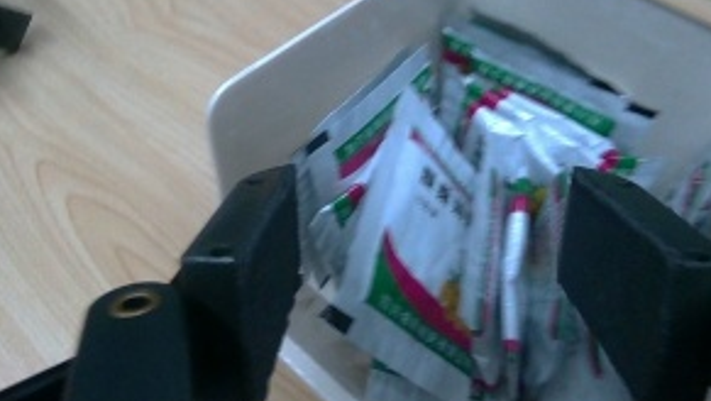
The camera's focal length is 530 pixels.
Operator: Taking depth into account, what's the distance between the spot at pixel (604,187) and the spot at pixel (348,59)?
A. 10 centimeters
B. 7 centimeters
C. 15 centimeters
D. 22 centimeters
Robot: A. 10 centimeters
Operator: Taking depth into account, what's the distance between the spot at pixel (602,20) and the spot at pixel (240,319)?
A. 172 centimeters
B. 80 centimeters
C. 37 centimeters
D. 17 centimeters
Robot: D. 17 centimeters
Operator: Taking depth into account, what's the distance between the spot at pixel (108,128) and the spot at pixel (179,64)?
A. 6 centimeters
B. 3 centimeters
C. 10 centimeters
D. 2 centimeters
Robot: A. 6 centimeters
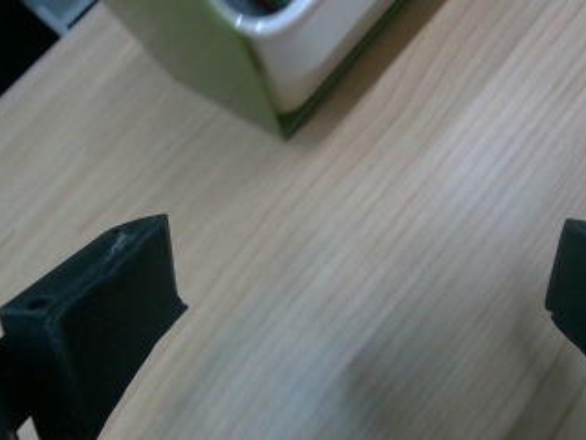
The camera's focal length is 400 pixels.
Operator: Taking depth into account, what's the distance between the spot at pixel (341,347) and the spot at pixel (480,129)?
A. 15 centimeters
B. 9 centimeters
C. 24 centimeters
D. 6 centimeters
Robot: B. 9 centimeters
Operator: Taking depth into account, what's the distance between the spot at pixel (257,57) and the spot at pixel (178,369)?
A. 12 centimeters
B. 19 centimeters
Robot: A. 12 centimeters
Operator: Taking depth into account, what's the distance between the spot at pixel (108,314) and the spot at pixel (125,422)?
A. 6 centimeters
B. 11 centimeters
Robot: B. 11 centimeters
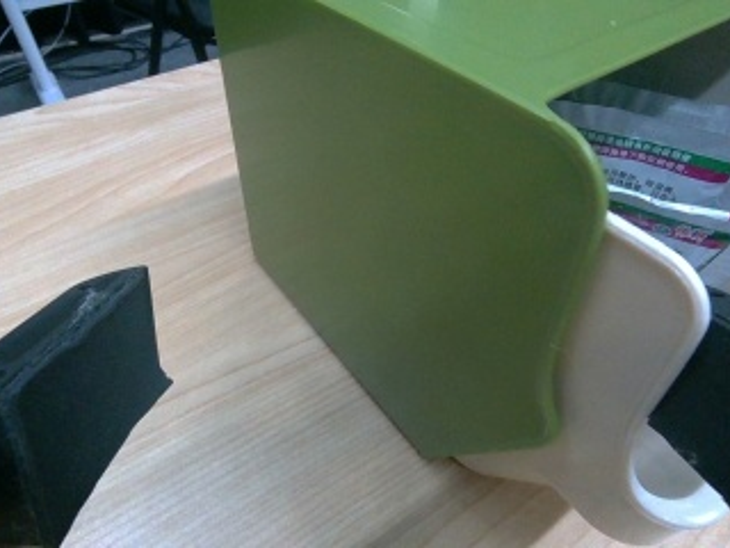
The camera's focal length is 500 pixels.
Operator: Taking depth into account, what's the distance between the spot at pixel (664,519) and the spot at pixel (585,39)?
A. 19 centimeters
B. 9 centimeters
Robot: B. 9 centimeters
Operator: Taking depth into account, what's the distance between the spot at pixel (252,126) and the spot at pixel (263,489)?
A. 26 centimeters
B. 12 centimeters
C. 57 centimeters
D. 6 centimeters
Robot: B. 12 centimeters
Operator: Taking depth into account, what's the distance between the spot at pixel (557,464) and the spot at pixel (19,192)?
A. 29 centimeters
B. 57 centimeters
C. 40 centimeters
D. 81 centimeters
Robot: A. 29 centimeters
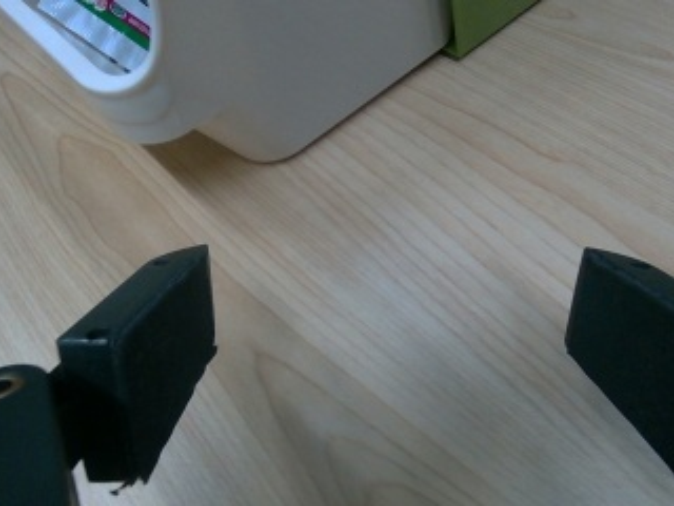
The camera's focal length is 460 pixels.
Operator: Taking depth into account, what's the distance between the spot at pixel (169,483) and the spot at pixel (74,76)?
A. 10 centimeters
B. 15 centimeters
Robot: A. 10 centimeters
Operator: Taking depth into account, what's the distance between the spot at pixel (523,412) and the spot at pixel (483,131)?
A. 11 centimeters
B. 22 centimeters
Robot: A. 11 centimeters
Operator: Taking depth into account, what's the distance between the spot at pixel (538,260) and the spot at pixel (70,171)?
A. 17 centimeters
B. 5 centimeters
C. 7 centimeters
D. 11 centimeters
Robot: A. 17 centimeters
